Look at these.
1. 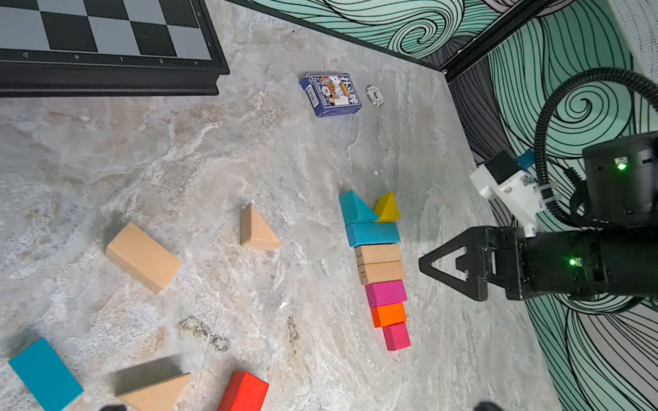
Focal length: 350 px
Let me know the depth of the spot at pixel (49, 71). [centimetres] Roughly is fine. 30 cm
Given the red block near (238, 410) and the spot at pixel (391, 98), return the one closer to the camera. The red block near (238, 410)
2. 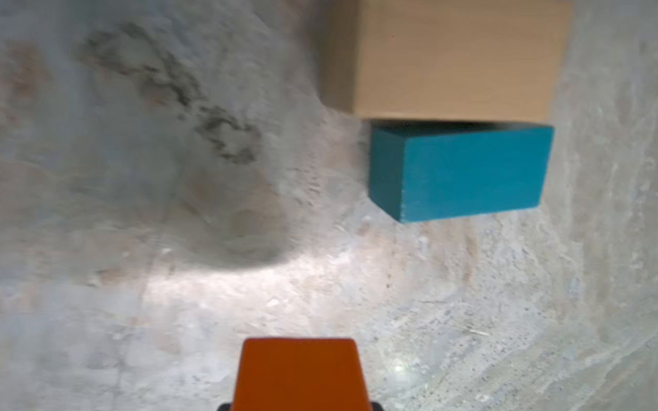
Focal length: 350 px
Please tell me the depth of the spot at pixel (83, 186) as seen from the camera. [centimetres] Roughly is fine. 10 cm
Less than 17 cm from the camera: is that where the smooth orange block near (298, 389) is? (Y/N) Y
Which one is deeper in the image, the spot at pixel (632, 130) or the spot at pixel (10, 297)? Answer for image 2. The spot at pixel (632, 130)
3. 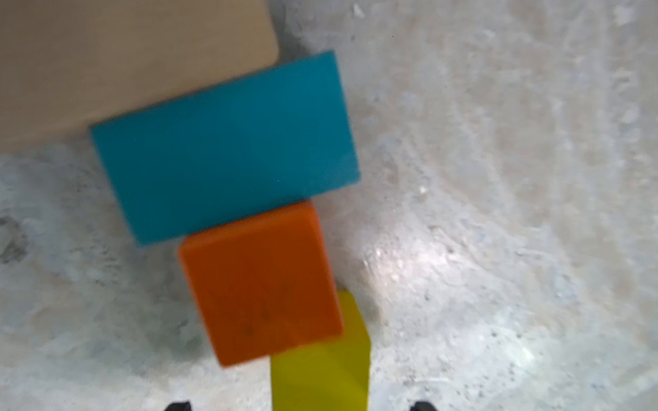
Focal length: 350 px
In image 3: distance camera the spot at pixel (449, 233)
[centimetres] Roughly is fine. 11 cm
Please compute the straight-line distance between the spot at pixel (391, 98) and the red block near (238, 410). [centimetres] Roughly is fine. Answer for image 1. 55 cm
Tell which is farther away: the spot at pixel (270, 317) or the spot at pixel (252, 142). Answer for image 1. The spot at pixel (252, 142)
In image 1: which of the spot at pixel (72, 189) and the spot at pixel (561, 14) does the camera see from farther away The spot at pixel (561, 14)
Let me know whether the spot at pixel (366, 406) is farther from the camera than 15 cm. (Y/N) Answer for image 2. N
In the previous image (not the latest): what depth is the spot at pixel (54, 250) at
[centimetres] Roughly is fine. 11 cm
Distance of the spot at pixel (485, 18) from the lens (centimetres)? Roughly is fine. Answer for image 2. 10 cm
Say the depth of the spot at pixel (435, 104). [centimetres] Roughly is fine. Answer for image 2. 10 cm
